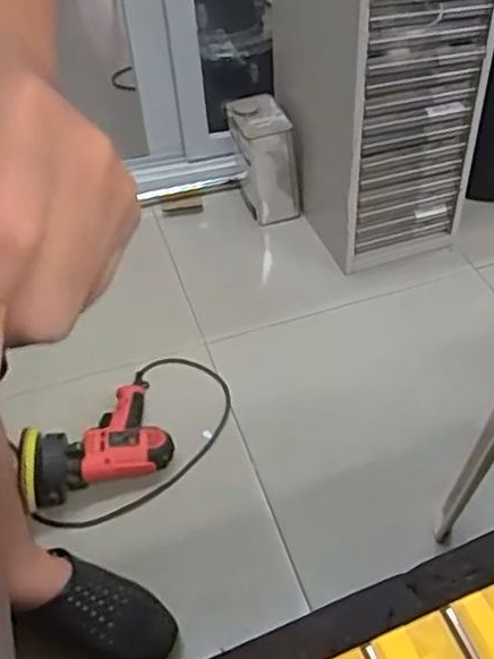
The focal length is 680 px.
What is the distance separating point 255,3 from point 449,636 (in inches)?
68.77

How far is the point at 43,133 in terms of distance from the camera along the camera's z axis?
207 millimetres

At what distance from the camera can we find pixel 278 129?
146.2 cm

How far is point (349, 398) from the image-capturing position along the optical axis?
57.21 inches

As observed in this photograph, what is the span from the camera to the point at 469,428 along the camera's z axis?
1.241m

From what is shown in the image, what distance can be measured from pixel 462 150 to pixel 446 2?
1.006 ft

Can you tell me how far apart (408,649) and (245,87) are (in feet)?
5.577

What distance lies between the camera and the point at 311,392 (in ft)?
4.910

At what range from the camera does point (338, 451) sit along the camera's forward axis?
53.78 inches

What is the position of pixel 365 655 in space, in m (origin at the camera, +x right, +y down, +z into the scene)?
(0.025, 0.068, 0.143)

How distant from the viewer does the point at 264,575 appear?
100.2cm

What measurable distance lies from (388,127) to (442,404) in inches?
21.68

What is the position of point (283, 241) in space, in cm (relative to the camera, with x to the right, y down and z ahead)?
(9.4, -20.9, 161.9)

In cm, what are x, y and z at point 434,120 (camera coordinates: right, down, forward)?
(36.0, -40.2, 125.3)

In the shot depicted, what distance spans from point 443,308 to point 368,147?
0.404 meters

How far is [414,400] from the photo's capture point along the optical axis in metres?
1.368

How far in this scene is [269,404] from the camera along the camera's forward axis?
1.503 metres

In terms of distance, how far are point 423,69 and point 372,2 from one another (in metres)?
0.181
